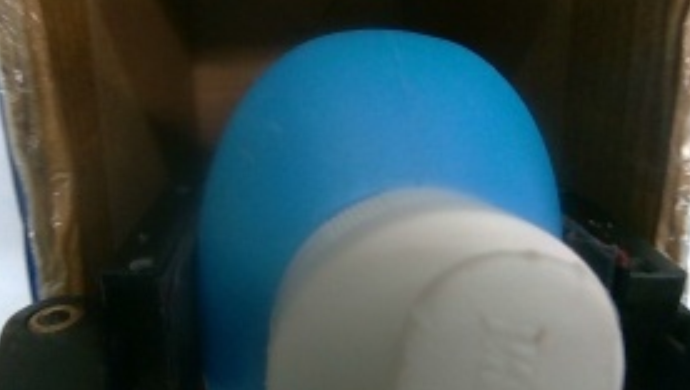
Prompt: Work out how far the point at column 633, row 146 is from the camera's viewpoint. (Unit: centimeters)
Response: 9

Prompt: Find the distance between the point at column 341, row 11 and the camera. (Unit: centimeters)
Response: 23

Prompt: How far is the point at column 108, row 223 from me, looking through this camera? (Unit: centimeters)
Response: 8

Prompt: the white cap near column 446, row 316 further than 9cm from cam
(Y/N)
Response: N

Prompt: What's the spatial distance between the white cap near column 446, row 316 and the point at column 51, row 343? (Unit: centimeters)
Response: 5

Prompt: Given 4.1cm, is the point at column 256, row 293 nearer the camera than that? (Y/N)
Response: N

